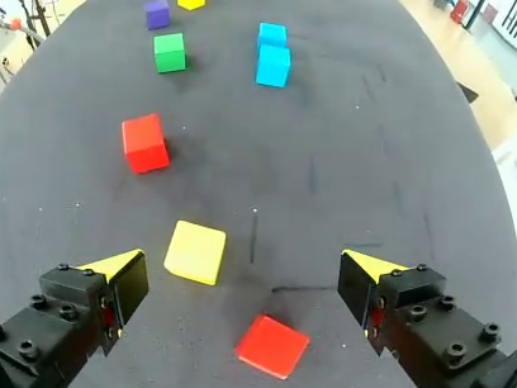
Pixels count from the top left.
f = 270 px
### Please work out how wide the blue cube located at 274,58 is. [centimeters]
Roughly 3.0 cm

### The purple cube located at 159,17 or the green cube located at 170,46: which one is farther away from the camera?
The purple cube

### How far is the red cube located at 145,143 from where the picture was taken? [centimeters]
Roughly 17.9 cm

### Estimate depth: the yellow cube located at 198,246. [centimeters]
Roughly 14.5 cm

